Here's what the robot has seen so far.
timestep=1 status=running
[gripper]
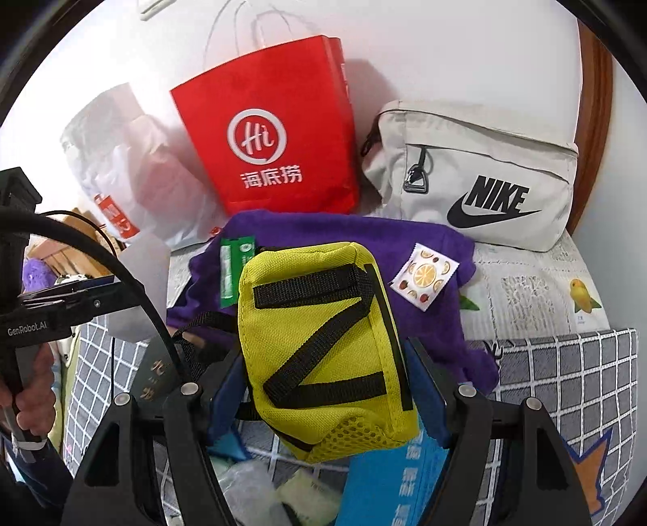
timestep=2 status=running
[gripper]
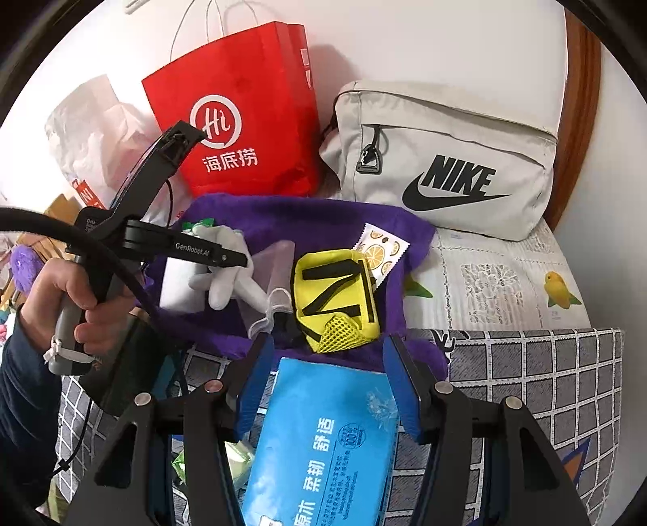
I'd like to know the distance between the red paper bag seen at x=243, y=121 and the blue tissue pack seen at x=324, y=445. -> My estimate is 351 mm.
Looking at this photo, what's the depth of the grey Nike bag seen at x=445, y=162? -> 247 mm or so.
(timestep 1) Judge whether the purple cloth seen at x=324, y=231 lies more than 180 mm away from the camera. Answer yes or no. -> yes
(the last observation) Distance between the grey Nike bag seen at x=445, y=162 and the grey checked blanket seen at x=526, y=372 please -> Best guess: 245 mm.
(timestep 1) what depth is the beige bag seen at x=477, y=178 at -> Approximately 252 mm.
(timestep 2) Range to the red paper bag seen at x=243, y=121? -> The red paper bag seen at x=243, y=121 sits about 266 mm away.
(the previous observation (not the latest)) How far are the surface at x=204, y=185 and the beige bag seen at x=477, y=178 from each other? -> ~431 mm
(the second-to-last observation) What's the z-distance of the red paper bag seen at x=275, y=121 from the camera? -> 265 mm from the camera.
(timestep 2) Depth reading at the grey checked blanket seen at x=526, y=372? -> Roughly 170 mm.
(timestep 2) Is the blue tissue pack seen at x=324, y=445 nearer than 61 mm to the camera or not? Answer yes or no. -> no
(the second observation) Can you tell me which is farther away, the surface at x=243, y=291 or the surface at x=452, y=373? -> the surface at x=243, y=291
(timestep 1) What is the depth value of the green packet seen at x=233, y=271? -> Approximately 328 mm.
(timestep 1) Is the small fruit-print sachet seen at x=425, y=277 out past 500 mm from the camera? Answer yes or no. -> no
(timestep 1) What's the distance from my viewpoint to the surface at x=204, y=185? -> 387 mm, roughly.
